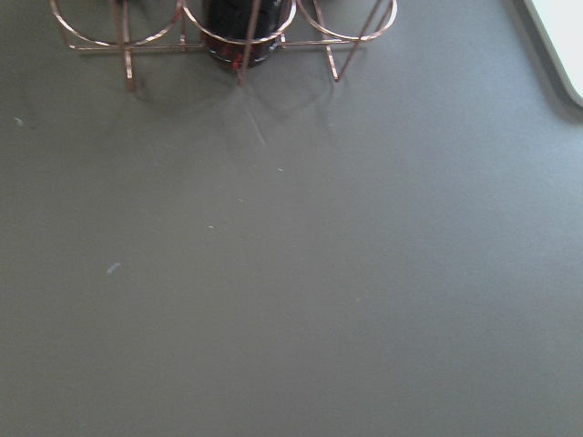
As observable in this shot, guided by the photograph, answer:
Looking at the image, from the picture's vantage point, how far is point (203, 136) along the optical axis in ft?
1.048

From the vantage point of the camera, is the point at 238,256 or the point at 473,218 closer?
the point at 238,256

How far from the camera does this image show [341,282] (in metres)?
0.302

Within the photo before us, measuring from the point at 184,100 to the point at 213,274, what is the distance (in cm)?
13.7

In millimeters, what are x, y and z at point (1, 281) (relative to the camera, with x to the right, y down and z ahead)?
(-184, 38, 267)

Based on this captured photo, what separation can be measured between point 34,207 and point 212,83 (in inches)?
6.15

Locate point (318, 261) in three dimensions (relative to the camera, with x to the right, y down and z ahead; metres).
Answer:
(0.019, 0.029, 0.304)

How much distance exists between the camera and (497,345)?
12.16 inches

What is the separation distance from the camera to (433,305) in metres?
0.309

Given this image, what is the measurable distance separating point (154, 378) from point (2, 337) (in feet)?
0.313

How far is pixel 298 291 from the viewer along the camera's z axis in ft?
0.968

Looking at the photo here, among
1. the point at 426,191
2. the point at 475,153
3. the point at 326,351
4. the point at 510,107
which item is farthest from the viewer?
the point at 510,107

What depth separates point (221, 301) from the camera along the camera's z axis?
0.937 feet

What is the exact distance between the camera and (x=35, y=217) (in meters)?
0.281

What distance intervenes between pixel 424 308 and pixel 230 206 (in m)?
0.159

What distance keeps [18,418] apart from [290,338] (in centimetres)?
16.8

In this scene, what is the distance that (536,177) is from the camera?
36.5cm

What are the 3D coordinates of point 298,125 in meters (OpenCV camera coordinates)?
(0.005, -0.076, 0.336)

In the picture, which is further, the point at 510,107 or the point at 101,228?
the point at 510,107

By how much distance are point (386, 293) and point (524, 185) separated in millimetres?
163

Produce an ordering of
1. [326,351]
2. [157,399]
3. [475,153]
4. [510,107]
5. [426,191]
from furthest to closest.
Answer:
[510,107] > [475,153] > [426,191] > [326,351] > [157,399]

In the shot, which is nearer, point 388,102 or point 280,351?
point 280,351

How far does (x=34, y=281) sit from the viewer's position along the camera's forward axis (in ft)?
0.887
